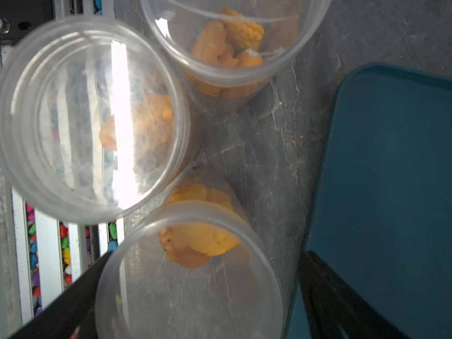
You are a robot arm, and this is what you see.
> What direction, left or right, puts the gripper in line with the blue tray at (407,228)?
right
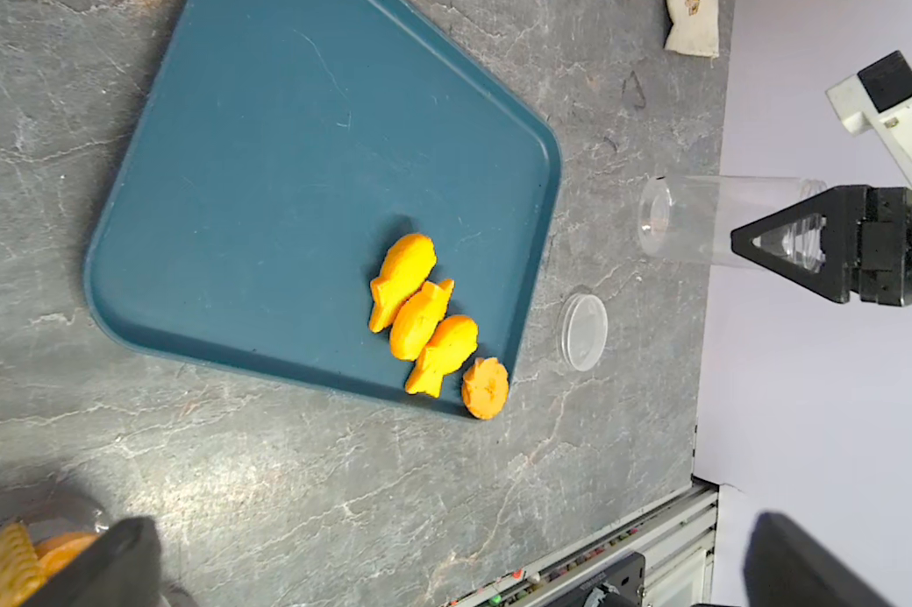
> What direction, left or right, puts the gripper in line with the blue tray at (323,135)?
left
